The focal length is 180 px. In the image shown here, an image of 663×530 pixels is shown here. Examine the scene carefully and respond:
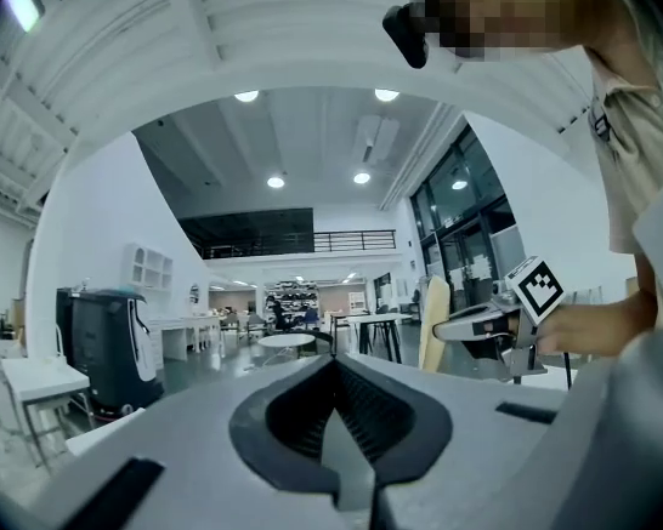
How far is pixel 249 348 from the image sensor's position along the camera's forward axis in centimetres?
391.8

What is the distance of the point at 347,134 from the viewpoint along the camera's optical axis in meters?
5.085

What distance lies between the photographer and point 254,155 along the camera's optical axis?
5836 millimetres

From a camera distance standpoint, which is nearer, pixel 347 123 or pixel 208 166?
pixel 347 123

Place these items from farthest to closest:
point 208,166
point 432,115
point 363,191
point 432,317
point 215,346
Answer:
point 363,191 > point 208,166 > point 215,346 > point 432,115 > point 432,317

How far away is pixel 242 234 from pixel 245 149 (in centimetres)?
412.2

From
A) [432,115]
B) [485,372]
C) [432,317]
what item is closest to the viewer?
[432,317]

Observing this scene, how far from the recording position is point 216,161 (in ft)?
18.440

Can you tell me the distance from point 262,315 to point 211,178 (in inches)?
232.78

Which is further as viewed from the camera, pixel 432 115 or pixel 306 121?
pixel 306 121

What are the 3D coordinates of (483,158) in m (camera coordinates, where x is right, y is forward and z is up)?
(3.371, 3.017, 2.361)

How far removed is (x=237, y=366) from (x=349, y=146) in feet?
22.233

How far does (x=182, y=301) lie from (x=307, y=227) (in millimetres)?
6221

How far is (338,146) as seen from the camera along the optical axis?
5.580 metres

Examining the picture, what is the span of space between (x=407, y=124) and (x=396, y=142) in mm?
750

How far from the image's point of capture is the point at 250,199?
690.7 centimetres

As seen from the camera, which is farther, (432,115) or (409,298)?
(409,298)

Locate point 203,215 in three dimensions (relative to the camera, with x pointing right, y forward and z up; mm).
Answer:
(-5423, 6685, 2117)

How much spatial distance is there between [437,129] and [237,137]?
5.929m

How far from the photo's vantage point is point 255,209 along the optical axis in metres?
6.900

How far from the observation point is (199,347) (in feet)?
11.432

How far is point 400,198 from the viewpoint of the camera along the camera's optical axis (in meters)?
6.503

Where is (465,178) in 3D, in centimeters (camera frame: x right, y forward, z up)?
(329.1, 367.1, 211.4)
